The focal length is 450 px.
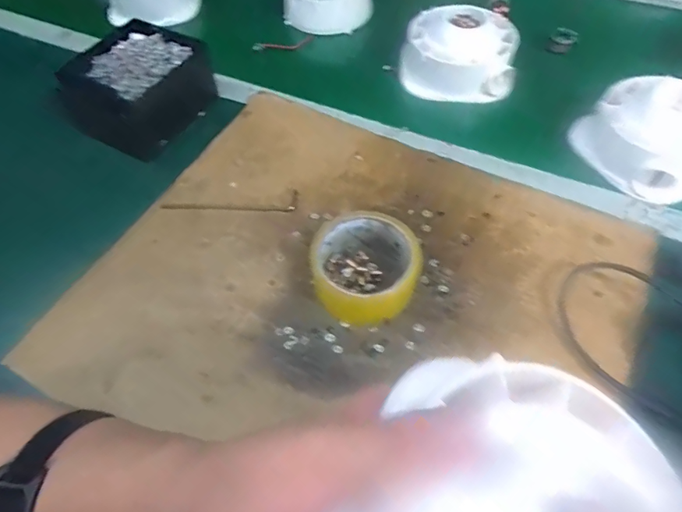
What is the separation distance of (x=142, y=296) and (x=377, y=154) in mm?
281

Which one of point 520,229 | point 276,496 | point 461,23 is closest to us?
point 276,496

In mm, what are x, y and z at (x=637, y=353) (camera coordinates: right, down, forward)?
(237, 77, 367)

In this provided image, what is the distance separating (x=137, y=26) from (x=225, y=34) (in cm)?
29.0

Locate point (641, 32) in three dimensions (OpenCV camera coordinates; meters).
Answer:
(0.450, -0.335, 0.688)

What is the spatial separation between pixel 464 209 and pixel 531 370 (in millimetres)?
277

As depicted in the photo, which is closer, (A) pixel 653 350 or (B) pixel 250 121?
(A) pixel 653 350

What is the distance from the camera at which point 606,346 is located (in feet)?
1.216

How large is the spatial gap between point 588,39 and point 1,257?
93.7 cm

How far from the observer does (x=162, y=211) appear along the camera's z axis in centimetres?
44.9

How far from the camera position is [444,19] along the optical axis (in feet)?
1.817

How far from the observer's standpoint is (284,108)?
51.3cm

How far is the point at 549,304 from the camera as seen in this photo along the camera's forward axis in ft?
1.284

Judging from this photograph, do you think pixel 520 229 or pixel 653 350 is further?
pixel 520 229

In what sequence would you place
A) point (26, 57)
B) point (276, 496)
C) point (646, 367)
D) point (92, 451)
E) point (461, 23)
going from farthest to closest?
point (26, 57)
point (461, 23)
point (646, 367)
point (92, 451)
point (276, 496)

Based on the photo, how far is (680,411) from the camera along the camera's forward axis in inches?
13.07

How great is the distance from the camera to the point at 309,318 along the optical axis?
0.387 metres

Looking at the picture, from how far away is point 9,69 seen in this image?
0.675 metres

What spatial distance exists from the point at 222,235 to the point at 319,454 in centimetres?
30.4

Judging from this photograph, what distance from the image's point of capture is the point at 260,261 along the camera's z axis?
42.3 centimetres

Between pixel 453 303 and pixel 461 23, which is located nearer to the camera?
pixel 453 303

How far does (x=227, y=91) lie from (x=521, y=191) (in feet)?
1.219

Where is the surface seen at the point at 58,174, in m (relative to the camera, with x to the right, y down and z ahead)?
(-0.365, -0.106, 0.562)
